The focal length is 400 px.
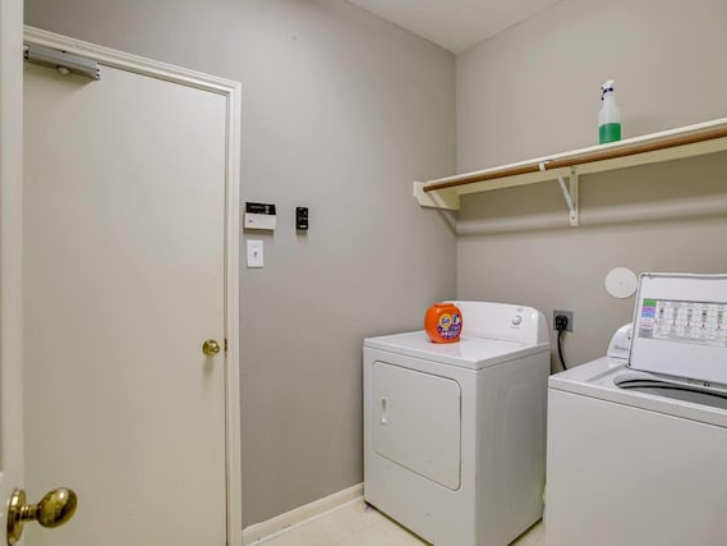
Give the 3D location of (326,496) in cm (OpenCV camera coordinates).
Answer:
(-20, 118, 209)

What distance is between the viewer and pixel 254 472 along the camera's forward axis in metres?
1.86

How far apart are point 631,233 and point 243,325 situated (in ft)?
6.27

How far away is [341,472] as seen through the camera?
2160mm

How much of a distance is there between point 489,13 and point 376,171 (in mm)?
1113

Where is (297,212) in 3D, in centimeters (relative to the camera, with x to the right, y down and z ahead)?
(-33, -30, 197)

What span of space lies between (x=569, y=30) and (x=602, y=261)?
1.26 metres

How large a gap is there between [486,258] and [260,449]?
173 centimetres

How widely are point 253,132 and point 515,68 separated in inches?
64.3

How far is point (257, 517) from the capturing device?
186 cm

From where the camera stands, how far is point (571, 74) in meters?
2.14

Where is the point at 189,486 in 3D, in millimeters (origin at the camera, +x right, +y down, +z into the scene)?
(-740, 907, 1687)

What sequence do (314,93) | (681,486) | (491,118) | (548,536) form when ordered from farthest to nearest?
(491,118)
(314,93)
(548,536)
(681,486)

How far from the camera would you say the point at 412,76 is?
8.09 feet

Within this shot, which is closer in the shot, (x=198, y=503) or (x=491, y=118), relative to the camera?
(x=198, y=503)

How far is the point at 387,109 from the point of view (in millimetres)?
2346

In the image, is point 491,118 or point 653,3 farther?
point 491,118

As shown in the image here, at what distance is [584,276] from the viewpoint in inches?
82.7

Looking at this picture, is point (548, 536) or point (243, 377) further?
point (243, 377)

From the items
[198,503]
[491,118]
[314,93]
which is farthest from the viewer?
[491,118]

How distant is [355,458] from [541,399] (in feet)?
3.41

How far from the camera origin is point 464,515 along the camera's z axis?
5.50 feet

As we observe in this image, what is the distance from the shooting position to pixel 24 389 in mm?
1347
